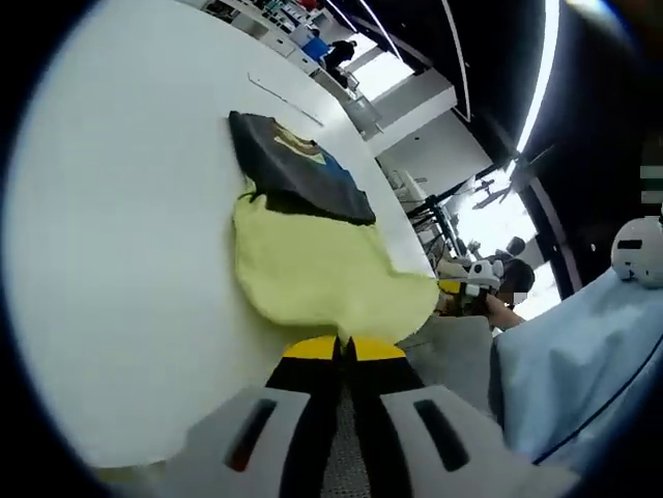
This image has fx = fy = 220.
How far off is point (198,366) from whoever took this picture? [centimeters]
approximately 11.1 cm
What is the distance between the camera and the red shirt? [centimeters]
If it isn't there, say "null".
null
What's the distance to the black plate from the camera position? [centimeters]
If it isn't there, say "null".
null
Is there a dark folded shirt in view? True or false?
true
Point (323,347) closer than point (448,111)? True or false?
true
